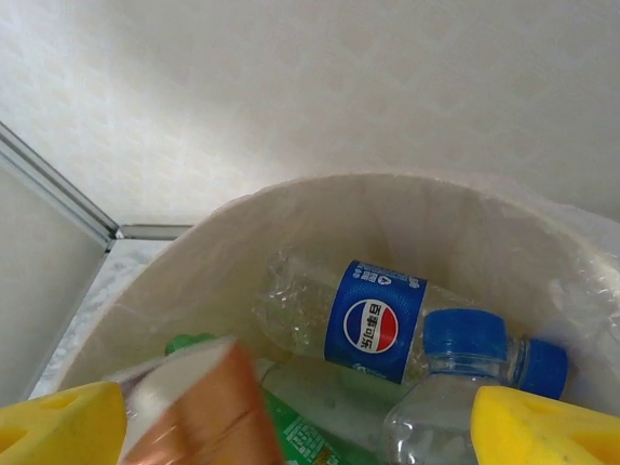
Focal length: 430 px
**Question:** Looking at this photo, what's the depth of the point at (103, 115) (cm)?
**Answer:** The estimated depth of the point at (103, 115) from the camera is 52.9cm.

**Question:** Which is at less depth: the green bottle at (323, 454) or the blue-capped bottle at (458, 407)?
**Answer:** The nearer to the camera, of the green bottle at (323, 454) and the blue-capped bottle at (458, 407), is the blue-capped bottle.

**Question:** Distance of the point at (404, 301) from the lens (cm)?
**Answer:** The point at (404, 301) is at a depth of 20.9cm.

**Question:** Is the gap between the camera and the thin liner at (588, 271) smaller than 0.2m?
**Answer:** Yes.

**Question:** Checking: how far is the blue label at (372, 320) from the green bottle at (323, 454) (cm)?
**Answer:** The actual distance between the blue label at (372, 320) and the green bottle at (323, 454) is close to 6.5cm.

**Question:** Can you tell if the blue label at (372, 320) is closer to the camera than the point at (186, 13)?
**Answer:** Yes.

